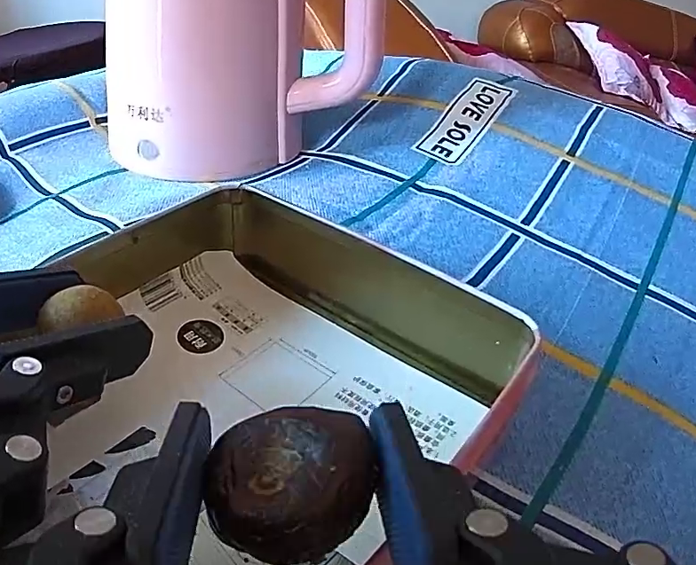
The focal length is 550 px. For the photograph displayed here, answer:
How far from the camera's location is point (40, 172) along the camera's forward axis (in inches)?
12.59

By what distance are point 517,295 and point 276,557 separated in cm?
19.7

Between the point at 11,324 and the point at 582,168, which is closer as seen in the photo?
the point at 11,324

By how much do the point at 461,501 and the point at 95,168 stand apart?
0.331 metres

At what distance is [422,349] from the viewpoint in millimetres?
216

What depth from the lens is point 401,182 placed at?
33.9 centimetres

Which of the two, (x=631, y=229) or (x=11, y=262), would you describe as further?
(x=631, y=229)

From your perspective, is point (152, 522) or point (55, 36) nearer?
point (152, 522)

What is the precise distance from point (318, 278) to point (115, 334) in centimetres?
11.0

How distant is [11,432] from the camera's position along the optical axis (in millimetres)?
92

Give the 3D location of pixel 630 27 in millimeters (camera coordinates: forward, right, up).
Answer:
(2216, 1430, 1235)

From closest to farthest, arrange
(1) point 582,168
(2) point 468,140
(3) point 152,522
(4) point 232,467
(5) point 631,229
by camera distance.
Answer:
(3) point 152,522
(4) point 232,467
(5) point 631,229
(1) point 582,168
(2) point 468,140

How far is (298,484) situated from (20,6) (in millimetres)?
2337

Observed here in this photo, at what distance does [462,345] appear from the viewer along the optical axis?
0.198 m

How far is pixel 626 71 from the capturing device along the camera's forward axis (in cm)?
186.6

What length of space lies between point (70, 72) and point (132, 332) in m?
1.700

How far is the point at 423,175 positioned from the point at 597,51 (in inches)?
81.89

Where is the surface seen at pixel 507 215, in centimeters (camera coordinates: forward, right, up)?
(31.0, 9.4, 3.9)

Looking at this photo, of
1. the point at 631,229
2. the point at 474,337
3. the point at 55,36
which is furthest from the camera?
the point at 55,36

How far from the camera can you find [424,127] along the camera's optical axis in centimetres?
37.4

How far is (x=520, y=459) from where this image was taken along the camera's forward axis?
184 mm

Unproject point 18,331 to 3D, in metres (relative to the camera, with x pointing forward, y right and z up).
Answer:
(0.145, -0.101, -0.015)

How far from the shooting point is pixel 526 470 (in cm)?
18.1
